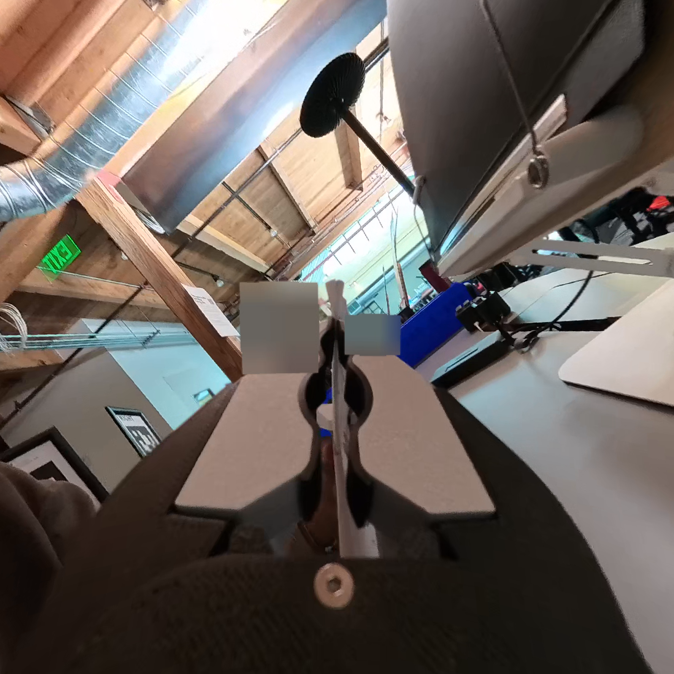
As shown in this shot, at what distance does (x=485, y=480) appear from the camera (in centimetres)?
6.8

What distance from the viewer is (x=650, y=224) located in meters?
2.304

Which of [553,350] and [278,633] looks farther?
[553,350]

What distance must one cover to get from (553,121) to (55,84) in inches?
127.60

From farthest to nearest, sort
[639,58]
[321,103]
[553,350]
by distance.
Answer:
1. [321,103]
2. [553,350]
3. [639,58]

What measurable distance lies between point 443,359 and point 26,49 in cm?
298.5

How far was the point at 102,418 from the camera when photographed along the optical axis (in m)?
4.126

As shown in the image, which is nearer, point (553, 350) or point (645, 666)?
point (645, 666)

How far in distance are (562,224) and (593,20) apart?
0.073 m

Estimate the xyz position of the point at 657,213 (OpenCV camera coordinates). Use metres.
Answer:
(2.080, -0.793, 2.251)

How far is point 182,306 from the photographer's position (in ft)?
7.270

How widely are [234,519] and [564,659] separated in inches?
2.06

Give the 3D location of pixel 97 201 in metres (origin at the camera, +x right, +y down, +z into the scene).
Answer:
(-1.569, -0.878, 2.267)

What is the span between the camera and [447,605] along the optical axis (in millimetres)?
46

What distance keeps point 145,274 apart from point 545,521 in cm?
258.4

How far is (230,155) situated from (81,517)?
8.471ft

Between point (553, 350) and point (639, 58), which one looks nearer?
point (639, 58)

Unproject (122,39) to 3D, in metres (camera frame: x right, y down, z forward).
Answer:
(-1.354, -1.863, 2.227)

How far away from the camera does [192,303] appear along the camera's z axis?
218.5 cm

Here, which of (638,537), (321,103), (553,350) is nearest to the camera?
(638,537)

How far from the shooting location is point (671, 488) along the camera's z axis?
0.480 ft

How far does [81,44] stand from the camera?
2.196m

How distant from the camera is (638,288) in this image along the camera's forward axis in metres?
0.341
